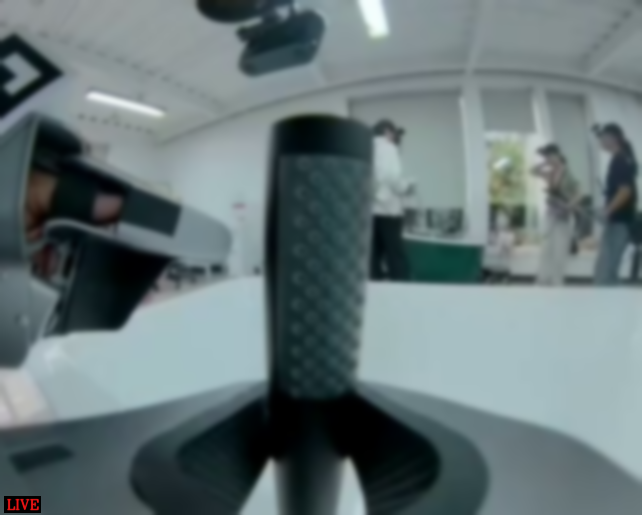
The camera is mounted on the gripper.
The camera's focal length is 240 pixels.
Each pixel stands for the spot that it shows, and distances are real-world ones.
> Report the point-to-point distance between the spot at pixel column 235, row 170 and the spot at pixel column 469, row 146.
~3.35 m
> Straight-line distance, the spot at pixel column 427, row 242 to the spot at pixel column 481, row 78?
~2.29 m
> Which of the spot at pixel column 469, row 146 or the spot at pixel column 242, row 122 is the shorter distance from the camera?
the spot at pixel column 469, row 146
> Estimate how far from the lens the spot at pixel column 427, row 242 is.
~2.26 m
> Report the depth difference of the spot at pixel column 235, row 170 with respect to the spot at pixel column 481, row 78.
~1.32 m
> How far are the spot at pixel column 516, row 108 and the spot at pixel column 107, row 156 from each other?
~6.20 m
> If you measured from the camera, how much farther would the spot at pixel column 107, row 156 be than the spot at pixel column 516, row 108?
~0.91 m
